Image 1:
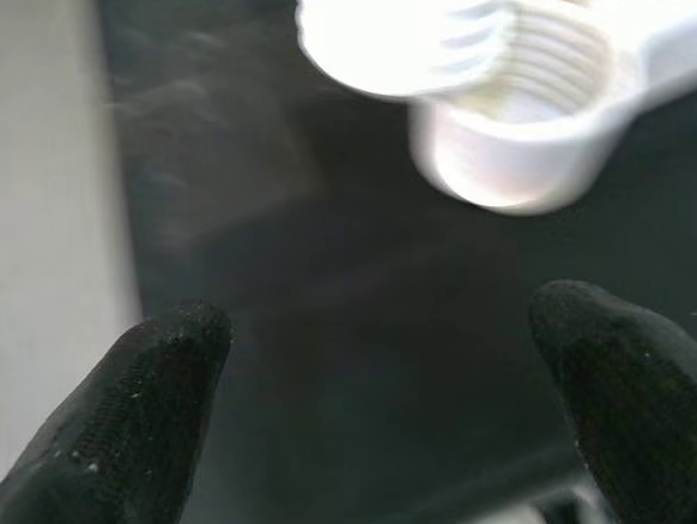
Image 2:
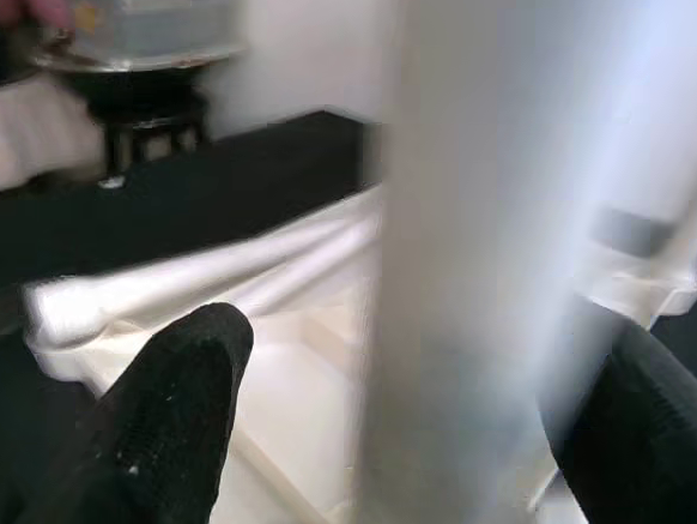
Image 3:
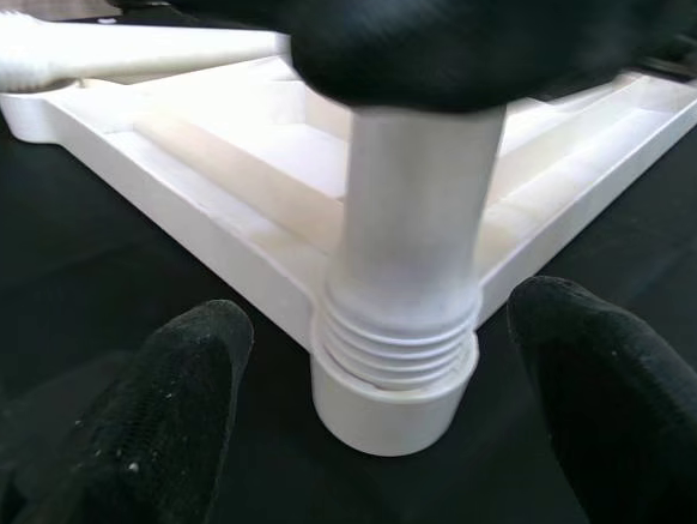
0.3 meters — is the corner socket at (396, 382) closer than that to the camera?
yes

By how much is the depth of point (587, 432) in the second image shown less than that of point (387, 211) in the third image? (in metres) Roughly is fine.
0.04 meters

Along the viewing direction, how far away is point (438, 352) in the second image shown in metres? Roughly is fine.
about 0.07 meters

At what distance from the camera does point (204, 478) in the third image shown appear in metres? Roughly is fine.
about 0.07 meters

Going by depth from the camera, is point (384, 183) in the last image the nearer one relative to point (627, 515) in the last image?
no

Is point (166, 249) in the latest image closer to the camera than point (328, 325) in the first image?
no

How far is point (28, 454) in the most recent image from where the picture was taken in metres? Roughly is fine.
about 0.15 meters

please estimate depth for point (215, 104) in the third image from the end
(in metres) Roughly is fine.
about 0.27 meters

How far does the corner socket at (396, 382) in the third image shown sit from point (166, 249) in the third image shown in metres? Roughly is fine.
about 0.15 meters

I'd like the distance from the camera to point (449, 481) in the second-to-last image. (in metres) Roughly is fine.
about 0.08 meters

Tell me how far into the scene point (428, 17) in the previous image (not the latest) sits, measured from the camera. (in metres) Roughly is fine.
about 0.07 meters

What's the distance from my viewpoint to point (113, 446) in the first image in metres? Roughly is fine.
about 0.06 meters

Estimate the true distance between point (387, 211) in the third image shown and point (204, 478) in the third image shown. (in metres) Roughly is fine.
about 0.06 meters

